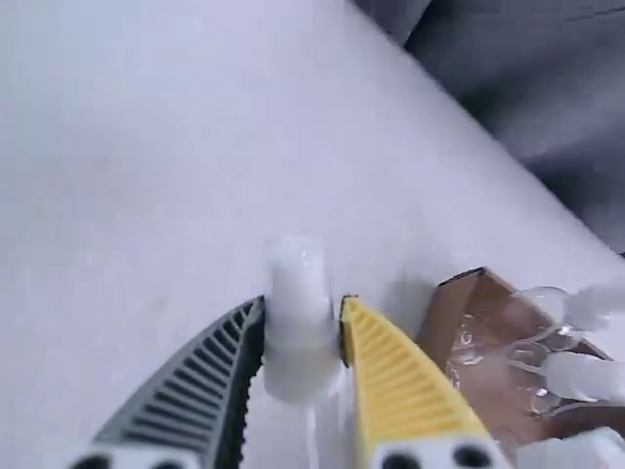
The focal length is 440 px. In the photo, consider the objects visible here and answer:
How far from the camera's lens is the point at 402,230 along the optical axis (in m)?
0.347

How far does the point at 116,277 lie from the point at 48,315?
0.039 metres

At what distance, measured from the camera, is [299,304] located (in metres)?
0.120

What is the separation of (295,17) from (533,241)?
28.7cm

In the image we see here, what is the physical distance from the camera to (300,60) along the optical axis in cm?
36.6

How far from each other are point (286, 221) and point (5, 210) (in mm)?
168

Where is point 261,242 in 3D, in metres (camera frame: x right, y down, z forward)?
(-0.036, 0.005, 0.299)

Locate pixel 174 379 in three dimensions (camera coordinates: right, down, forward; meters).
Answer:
(-0.030, 0.031, 0.095)

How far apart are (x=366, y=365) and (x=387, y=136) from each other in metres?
0.300

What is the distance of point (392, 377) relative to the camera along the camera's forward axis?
0.318 ft

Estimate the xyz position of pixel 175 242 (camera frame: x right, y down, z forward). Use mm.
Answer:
(-88, 4, 279)

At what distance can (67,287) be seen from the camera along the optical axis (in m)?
0.250

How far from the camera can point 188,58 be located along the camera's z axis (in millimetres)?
327

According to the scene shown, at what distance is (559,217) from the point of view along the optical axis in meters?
0.422

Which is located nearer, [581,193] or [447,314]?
[447,314]

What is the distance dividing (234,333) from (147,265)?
174mm

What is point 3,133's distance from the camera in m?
0.264

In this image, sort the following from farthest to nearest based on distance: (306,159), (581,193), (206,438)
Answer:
(581,193) → (306,159) → (206,438)

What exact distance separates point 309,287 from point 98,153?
220 millimetres

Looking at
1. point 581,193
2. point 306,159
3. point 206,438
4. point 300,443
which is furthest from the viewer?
point 581,193

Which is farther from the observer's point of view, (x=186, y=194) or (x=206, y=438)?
(x=186, y=194)

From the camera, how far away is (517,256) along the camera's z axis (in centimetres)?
38.1

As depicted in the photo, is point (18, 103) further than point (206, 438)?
Yes
